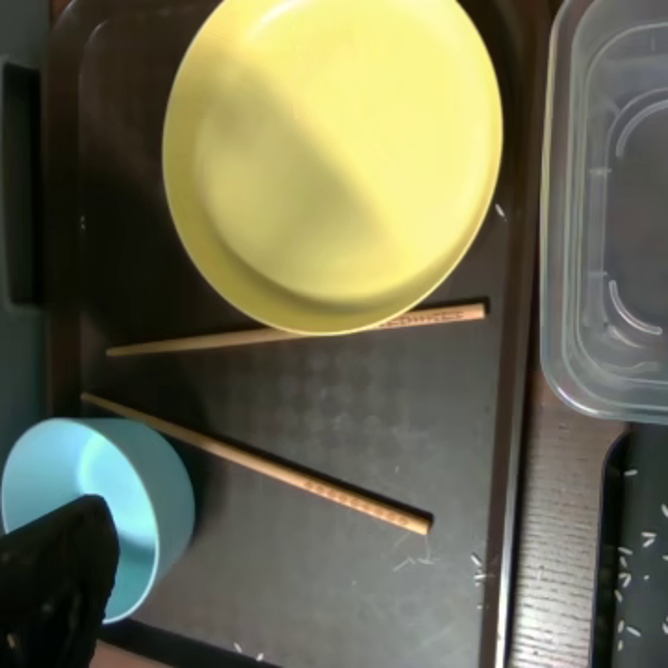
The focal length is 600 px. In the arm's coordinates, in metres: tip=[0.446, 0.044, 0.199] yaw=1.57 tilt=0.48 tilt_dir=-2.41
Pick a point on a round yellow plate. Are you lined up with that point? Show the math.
Round yellow plate: at (333, 127)
Spot straight below the gripper: (545, 376)
Error right in the image ≈ -0.110 m
Error up in the image ≈ 0.123 m
Image right, in the arm's axes = (cos(yaw), sin(yaw)) = (cos(1.57), sin(1.57)) = (0.001, 1.000)
Image up, in the arm's axes = (-sin(yaw), cos(yaw)) = (-1.000, 0.001)
Move = error right × image right + error up × image up = -0.110 × (0.001, 1.000) + 0.123 × (-1.000, 0.001) = (-0.123, -0.110) m
New position = tip + move = (0.446, 0.044) + (-0.123, -0.110) = (0.323, -0.066) m
Distance to move = √((-0.123)² + (-0.110)²) = 0.165 m
Lined up (within 0.02 m)? 0.165 ≥ 0.02, so no
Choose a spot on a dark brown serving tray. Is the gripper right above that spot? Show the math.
Dark brown serving tray: at (383, 407)
Spot straight below the gripper: (545, 376)
Error right in the image ≈ -0.085 m
Error up in the image ≈ -0.022 m
Image right, in the arm's axes = (cos(yaw), sin(yaw)) = (cos(1.57), sin(1.57)) = (0.001, 1.000)
Image up, in the arm's axes = (-sin(yaw), cos(yaw)) = (-1.000, 0.001)
Move = error right × image right + error up × image up = -0.085 × (0.001, 1.000) + (-0.022) × (-1.000, 0.001) = (0.022, -0.085) m
New position = tip + move = (0.446, 0.044) + (0.022, -0.085) = (0.468, -0.041) m
Distance to move = √(0.022² + (-0.085)²) = 0.088 m
Lined up (within 0.02 m)? 0.088 ≥ 0.02, so no
